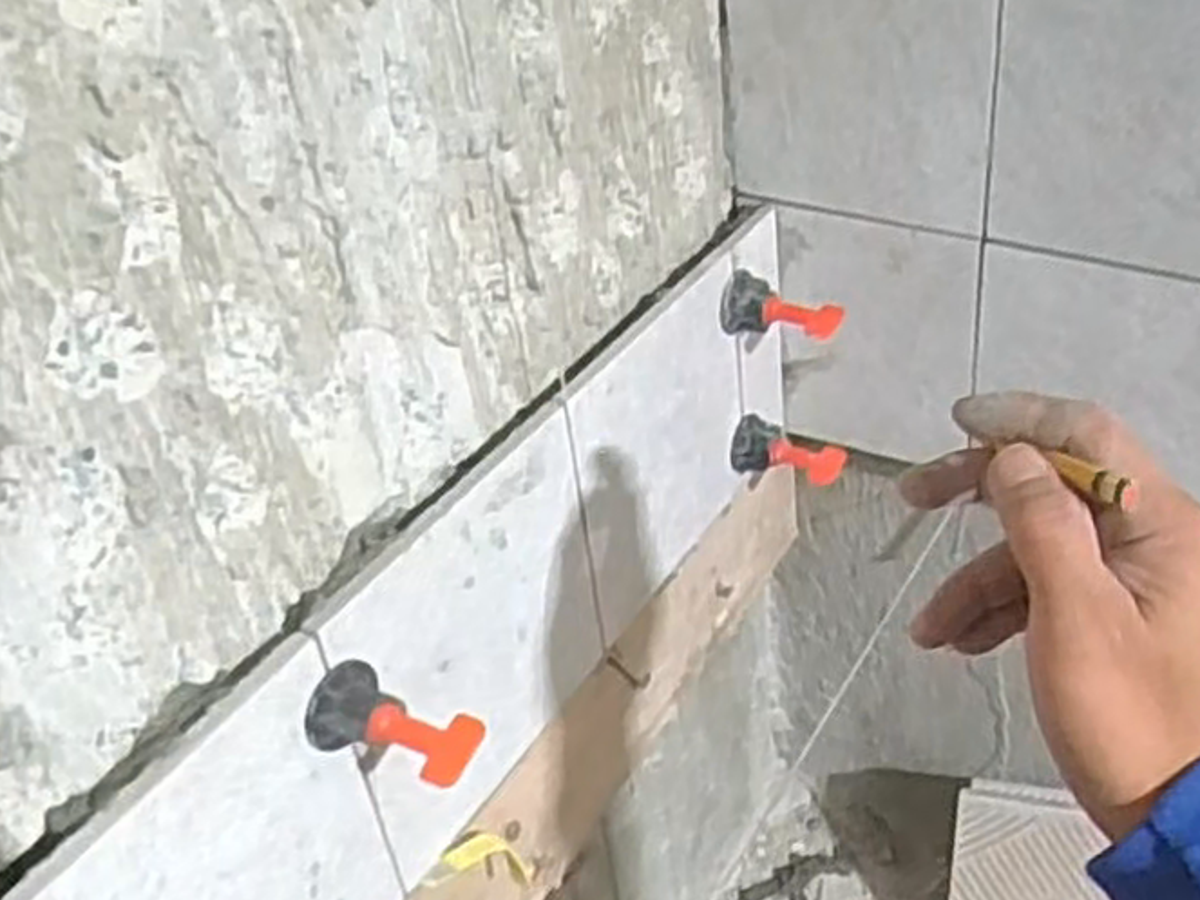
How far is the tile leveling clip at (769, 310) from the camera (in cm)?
65.9
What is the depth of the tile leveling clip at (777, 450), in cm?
71.1
